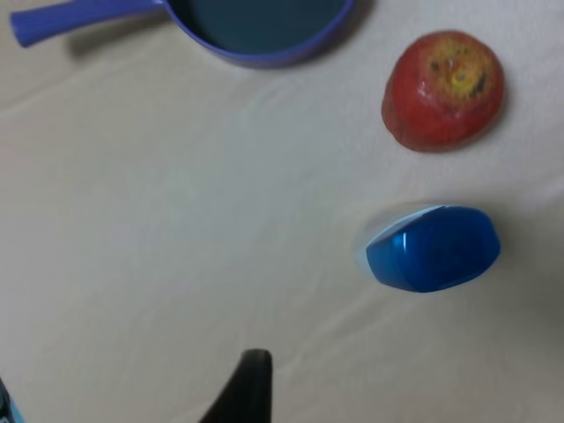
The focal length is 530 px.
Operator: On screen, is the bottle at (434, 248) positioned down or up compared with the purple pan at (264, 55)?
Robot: down
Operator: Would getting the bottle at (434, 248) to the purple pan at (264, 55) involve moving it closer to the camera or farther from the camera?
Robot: farther
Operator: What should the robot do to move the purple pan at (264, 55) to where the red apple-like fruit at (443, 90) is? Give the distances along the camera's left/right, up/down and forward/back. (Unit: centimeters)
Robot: right by 10.8, down by 3.5, back by 4.8
